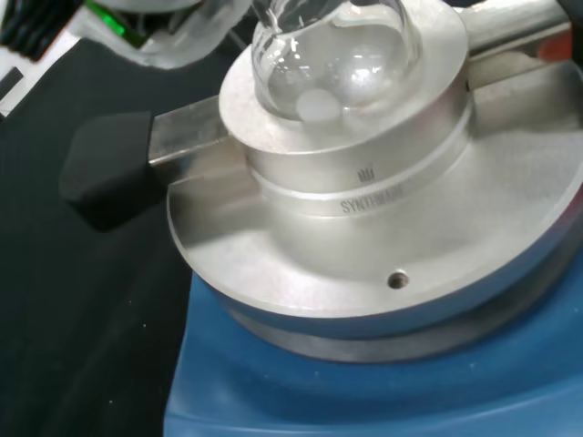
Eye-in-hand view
**For this image, determine the depth of the point at <523, 174>.**
157 mm

**please estimate depth for the black-tipped handle at <110, 167>**
179 mm

**Depth-wise, which is further back, the point at <324, 360> or the point at <445, 301>?**
the point at <324, 360>

**is the point at <430, 206> closer than 300 mm to the camera**
yes

